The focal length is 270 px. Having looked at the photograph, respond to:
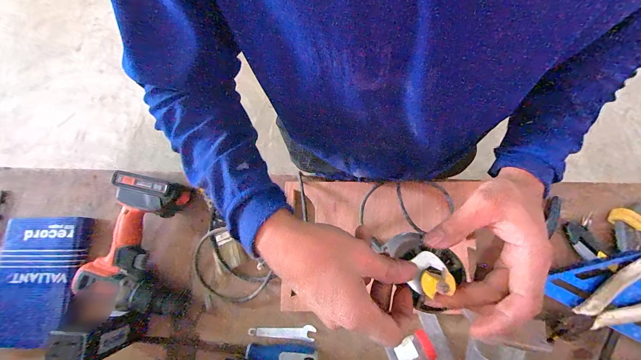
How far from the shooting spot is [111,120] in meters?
1.50

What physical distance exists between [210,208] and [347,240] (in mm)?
361

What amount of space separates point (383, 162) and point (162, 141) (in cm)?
148.4

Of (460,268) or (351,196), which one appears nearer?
(460,268)

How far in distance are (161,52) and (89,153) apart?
4.999ft

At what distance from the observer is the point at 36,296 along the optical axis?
0.45m

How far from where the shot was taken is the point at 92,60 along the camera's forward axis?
65.62 inches

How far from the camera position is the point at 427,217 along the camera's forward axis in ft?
1.56

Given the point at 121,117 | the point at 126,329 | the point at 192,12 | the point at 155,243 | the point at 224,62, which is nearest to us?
the point at 192,12

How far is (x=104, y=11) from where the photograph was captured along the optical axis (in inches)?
79.42

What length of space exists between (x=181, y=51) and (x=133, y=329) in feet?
1.45

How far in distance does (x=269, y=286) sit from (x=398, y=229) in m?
0.24

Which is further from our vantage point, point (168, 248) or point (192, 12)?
point (168, 248)

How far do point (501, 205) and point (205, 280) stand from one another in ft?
1.52

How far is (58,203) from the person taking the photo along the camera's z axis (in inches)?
20.20

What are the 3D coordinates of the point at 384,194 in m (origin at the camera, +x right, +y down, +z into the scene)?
(0.115, 0.026, 0.489)

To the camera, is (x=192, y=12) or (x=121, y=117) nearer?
(x=192, y=12)

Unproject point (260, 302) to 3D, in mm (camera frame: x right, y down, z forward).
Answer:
(-102, 211, 464)

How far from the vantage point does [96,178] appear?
52.5 cm

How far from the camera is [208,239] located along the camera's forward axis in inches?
18.87

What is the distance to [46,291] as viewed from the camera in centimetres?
45.6

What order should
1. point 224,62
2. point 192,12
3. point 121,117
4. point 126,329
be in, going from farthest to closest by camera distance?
point 121,117 > point 126,329 > point 224,62 > point 192,12

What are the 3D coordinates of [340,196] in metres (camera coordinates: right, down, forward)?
(0.037, 0.030, 0.491)
